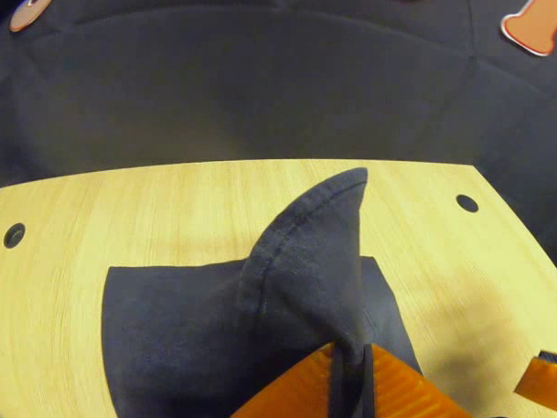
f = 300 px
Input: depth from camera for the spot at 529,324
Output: ~26.0 centimetres
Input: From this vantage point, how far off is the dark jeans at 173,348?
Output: ~24.6 centimetres
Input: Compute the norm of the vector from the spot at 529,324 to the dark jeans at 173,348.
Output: ~44.7 centimetres
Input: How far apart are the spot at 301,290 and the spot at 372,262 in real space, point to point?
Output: ~24.9 centimetres
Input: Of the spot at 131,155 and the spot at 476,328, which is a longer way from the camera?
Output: the spot at 131,155
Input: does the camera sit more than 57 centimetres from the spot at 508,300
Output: no
